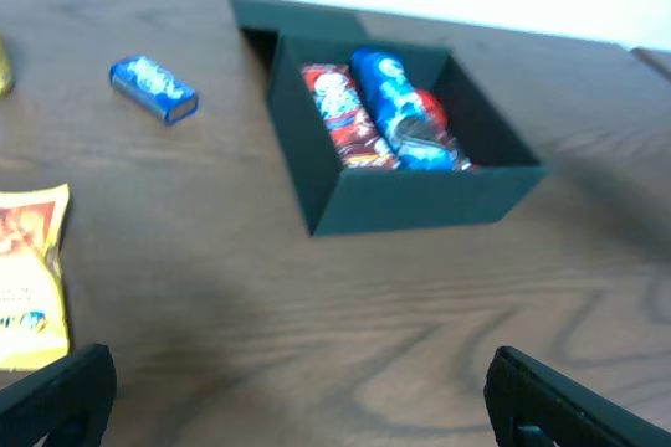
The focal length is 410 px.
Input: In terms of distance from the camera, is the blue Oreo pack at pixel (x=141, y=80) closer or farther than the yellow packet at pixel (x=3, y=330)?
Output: farther
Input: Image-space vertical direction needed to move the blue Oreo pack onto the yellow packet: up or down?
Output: down
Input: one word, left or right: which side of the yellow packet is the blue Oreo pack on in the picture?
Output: right
